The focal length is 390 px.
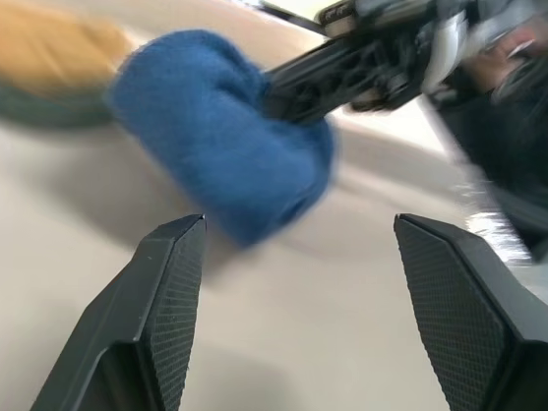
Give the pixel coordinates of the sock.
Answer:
(216, 148)

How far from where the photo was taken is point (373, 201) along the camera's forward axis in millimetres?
221

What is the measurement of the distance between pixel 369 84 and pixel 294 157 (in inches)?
2.05

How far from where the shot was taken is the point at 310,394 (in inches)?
4.40

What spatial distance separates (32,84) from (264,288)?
0.502ft

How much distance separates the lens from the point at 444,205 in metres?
0.243

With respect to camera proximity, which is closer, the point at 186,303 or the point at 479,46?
the point at 186,303

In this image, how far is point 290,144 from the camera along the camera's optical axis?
15.4 centimetres

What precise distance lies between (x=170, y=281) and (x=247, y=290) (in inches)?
2.83

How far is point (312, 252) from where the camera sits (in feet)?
0.555

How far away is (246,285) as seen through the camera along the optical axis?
0.467 ft

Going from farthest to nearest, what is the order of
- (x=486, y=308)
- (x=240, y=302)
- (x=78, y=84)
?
(x=78, y=84)
(x=240, y=302)
(x=486, y=308)

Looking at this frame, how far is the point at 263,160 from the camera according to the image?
14.0 cm

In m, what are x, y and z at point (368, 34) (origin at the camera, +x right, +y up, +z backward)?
(0.038, 0.069, -0.156)

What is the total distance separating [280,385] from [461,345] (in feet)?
0.191

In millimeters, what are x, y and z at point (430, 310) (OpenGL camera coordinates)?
(33, -22, -83)

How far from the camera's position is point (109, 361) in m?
0.057

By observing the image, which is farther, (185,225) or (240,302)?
(240,302)
